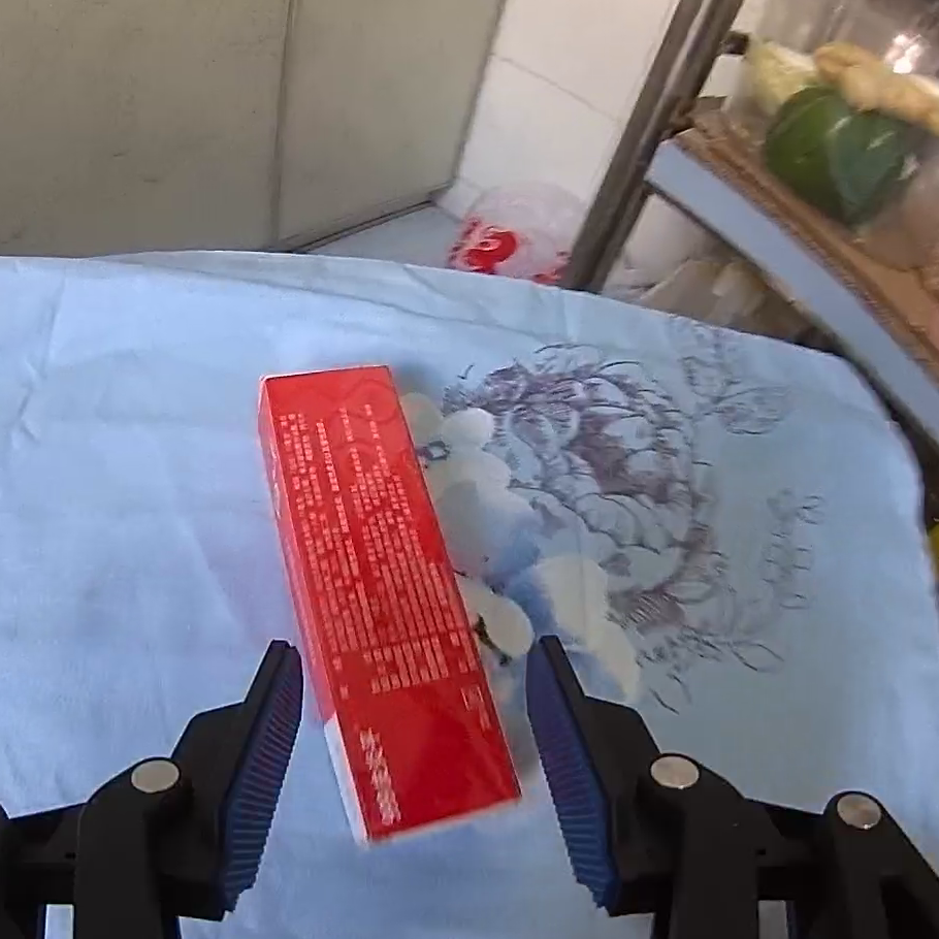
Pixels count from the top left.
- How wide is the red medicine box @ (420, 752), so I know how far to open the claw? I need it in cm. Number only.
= 4.3
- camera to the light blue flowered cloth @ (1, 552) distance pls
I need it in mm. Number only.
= 168
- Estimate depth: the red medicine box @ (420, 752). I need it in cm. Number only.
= 14.7
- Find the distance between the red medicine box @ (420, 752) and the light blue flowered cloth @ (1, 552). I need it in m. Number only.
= 0.140
